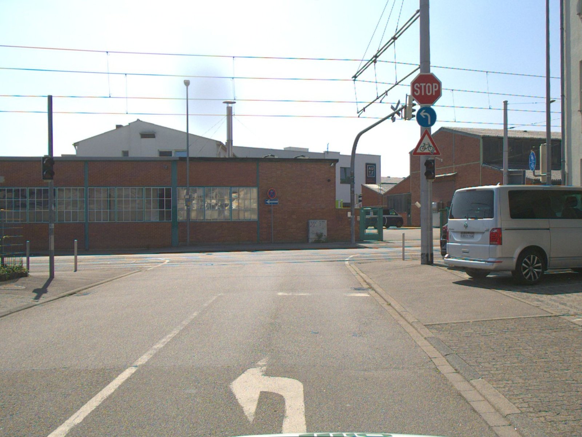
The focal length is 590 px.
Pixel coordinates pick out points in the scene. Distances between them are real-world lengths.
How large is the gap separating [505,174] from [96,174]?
27.1 meters

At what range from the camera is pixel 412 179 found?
59209 mm

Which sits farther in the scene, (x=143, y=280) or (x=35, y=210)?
(x=35, y=210)

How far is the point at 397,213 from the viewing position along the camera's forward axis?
58380 millimetres

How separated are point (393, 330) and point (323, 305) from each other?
2.63 meters

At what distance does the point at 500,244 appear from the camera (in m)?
11.3

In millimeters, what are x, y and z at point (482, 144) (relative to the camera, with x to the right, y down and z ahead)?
(15808, -5830, 47854)

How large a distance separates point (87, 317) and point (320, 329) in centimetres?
373

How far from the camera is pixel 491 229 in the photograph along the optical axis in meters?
11.4

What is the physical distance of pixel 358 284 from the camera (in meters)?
14.0

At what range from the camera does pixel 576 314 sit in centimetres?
824

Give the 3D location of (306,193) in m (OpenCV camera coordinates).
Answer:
(1.02, -1.49, 37.26)

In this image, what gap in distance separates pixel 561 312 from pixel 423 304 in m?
2.36

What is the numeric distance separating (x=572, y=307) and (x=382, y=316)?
9.38ft

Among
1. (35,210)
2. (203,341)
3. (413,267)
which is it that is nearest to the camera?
(203,341)

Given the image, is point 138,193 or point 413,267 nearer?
point 413,267

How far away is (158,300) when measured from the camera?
1116 cm

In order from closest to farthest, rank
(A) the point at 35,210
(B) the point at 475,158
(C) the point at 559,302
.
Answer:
1. (C) the point at 559,302
2. (A) the point at 35,210
3. (B) the point at 475,158

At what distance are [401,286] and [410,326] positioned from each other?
14.3 feet

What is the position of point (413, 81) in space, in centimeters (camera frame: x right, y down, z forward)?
(351, -375, 1671)

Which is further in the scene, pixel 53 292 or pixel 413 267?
pixel 413 267

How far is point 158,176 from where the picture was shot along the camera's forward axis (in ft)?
117

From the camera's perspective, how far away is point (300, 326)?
8322 mm
